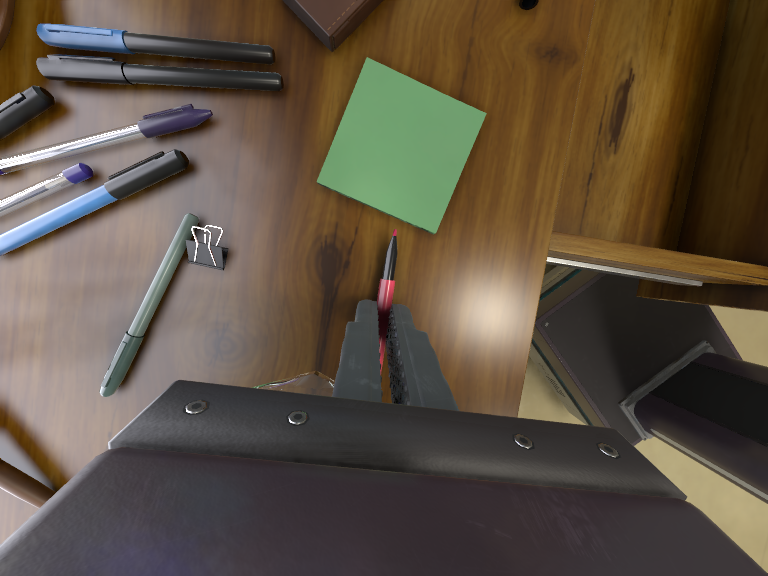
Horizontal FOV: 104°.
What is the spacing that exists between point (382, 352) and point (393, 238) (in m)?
0.07

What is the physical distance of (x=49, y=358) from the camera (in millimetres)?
186

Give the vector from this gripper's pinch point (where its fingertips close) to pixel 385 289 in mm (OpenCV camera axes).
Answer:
(3, -19, -8)

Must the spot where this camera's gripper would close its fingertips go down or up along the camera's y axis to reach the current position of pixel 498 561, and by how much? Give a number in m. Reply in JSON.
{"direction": "down", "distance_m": 0.019}

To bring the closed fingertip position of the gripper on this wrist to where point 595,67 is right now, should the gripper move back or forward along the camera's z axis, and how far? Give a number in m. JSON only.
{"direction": "forward", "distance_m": 0.111}

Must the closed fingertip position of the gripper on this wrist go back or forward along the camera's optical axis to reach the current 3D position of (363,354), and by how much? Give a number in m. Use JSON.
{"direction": "back", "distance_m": 0.070}

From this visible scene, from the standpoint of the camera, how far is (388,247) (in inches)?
7.02

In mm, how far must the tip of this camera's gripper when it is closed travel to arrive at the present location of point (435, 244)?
60

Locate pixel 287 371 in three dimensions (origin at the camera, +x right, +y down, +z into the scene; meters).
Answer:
(-0.062, 0.054, 0.194)

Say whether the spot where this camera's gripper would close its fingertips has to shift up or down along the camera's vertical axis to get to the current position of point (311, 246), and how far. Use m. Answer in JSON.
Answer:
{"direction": "up", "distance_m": 0.046}

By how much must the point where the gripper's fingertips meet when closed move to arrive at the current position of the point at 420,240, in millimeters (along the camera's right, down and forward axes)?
(25, -50, 7)

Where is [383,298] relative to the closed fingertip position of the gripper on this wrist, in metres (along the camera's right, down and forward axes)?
(0.001, -0.014, -0.007)

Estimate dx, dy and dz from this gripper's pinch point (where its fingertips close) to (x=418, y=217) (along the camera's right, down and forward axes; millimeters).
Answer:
(23, -63, 0)

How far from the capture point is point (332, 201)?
0.19m

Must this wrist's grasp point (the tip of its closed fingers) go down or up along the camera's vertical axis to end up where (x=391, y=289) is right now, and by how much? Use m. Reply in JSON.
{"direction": "up", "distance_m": 0.019}

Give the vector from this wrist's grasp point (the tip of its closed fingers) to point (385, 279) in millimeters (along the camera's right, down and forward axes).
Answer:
(3, -25, -7)

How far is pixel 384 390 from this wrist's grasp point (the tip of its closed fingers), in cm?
5.0

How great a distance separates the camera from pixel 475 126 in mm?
183
